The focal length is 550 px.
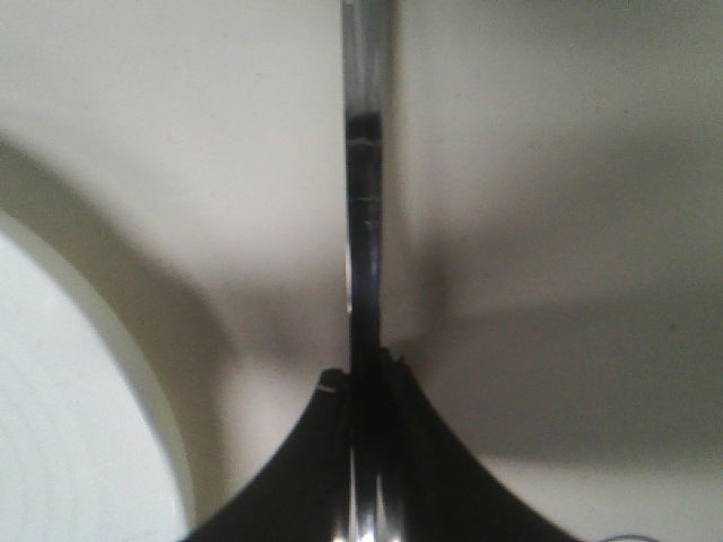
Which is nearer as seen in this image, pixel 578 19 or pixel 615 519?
pixel 578 19

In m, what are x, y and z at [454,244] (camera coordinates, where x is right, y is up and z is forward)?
(0.021, 0.003, 0.119)

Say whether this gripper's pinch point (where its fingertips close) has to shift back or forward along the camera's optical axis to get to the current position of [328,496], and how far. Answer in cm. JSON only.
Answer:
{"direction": "back", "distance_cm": 4.6}

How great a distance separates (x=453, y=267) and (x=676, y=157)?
0.05 meters

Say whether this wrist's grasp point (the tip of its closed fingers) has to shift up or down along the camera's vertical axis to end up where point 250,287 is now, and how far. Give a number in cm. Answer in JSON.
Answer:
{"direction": "up", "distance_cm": 2.5}

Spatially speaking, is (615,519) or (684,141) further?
(615,519)

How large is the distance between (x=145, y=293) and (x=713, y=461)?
0.13 m

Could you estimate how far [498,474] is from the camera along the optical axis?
130mm

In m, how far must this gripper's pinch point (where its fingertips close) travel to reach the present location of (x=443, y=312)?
0.03

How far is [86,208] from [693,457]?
0.15 m

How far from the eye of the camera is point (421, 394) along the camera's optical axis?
0.326 feet

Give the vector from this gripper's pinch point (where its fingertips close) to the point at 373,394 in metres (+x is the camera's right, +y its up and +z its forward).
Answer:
(0.000, 0.002, 0.007)

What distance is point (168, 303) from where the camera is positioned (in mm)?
130

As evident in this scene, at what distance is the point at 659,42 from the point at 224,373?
0.12m

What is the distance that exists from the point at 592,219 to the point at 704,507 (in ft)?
0.23

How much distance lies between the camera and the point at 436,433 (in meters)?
0.09

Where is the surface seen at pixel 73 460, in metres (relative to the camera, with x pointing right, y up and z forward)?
(-0.071, -0.050, 0.140)

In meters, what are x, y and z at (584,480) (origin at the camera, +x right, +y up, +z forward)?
(0.052, -0.051, 0.128)

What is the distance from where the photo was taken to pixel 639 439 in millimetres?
123

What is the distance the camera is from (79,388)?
134mm

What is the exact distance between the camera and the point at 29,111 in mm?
123

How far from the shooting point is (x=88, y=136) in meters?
0.12

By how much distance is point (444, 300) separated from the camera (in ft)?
0.40

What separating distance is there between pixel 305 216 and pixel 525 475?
0.257 ft
